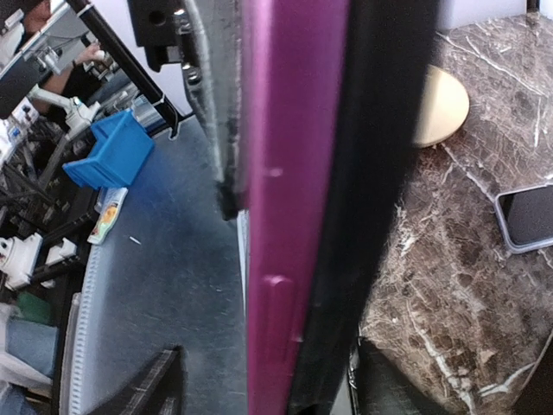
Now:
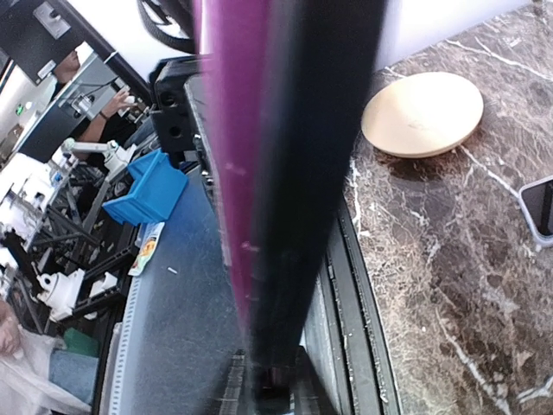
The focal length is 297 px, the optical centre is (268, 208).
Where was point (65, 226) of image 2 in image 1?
[20, 184]
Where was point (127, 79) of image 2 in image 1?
[99, 35]
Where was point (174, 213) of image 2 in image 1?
[137, 178]
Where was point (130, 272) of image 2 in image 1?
[90, 239]
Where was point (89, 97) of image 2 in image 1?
[56, 50]
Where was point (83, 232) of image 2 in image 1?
[38, 190]
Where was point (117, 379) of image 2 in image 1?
[77, 353]
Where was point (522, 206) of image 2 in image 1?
[497, 211]
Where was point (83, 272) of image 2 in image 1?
[40, 237]
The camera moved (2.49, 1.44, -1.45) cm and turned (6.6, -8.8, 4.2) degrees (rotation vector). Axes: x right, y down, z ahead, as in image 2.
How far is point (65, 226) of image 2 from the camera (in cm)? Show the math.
Same point in image 1: (20, 184)
Lens distortion: too large to triangulate
Depth by eye ≈ 260.3 cm
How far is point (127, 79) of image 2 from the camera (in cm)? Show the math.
Same point in image 1: (99, 35)
Lens distortion: too large to triangulate
Depth by eye ≈ 57.5 cm
